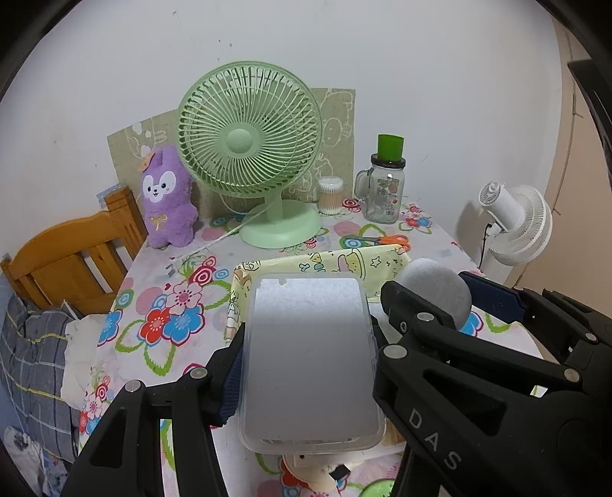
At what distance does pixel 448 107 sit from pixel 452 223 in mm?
412

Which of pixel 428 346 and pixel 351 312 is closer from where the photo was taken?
pixel 428 346

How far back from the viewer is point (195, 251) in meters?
0.437

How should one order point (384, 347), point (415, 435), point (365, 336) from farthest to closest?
point (365, 336), point (384, 347), point (415, 435)

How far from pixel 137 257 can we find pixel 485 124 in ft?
3.470

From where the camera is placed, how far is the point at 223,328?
0.302 meters

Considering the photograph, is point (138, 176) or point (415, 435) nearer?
point (415, 435)

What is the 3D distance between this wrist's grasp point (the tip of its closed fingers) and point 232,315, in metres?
0.097

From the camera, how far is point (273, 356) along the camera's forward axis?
8.9 centimetres

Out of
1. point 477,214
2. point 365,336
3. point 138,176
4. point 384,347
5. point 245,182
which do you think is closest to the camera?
point 384,347

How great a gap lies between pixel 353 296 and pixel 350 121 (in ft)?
1.667

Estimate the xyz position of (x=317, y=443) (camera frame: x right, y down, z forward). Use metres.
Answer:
(0.003, 0.066, 0.070)

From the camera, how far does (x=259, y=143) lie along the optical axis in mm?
272

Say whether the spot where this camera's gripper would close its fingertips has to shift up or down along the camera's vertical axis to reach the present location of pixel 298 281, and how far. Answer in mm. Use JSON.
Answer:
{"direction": "up", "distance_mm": 28}

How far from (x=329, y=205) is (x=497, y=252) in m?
0.569

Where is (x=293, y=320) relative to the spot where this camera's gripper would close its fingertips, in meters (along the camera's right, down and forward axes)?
(-0.006, -0.012, -0.031)

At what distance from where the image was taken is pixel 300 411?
0.244 ft

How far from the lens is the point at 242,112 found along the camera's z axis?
24.2 cm

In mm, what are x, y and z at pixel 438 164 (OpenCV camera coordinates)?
(381, -302, 567)

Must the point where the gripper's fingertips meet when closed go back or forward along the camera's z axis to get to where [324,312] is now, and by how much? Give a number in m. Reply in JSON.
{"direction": "back", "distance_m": 0.028}

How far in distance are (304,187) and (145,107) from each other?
1.462ft

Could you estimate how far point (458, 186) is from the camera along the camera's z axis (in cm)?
62.6

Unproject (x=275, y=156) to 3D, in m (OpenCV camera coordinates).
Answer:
(-0.044, -0.148, 0.289)

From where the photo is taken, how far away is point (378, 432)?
0.229ft

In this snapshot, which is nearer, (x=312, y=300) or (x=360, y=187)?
(x=312, y=300)

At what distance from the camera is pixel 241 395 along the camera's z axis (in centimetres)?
7.8

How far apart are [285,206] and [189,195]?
8.44 inches
